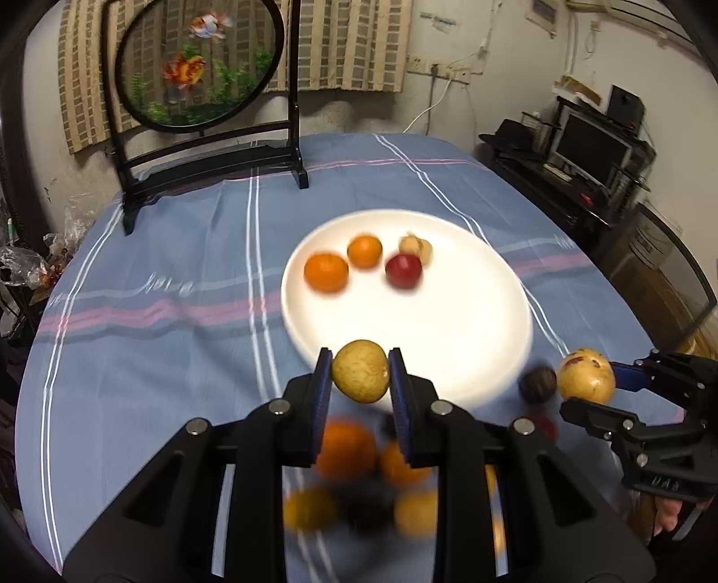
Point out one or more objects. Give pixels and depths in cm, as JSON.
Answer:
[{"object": "blue striped tablecloth", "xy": [148, 368], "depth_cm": 19.8}, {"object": "black stand", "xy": [218, 171], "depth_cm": 43.2}, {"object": "red fruit", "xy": [404, 271], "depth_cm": 27.4}, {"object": "white plate", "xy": [449, 332], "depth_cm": 26.2}]

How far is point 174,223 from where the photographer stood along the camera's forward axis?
36.0 centimetres

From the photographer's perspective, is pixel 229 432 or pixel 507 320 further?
pixel 507 320

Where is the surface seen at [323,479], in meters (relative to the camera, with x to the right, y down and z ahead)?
(-0.025, 0.141, 0.162)

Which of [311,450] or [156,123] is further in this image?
[156,123]

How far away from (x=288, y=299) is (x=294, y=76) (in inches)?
15.58

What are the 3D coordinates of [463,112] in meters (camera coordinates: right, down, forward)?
(0.515, -0.846, 1.093)

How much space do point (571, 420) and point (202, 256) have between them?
40.3 cm

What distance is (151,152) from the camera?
348 millimetres

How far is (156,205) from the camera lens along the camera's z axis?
40.0cm

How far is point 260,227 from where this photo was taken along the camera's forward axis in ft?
1.197

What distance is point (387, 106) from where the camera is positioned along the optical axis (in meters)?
1.008

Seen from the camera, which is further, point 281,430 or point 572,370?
point 572,370

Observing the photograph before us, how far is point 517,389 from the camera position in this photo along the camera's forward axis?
219mm

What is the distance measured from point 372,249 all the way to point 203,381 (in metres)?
0.211

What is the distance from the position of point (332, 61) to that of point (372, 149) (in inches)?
22.66

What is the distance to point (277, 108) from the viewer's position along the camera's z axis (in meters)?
0.897

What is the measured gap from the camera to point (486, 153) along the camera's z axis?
4.046 feet
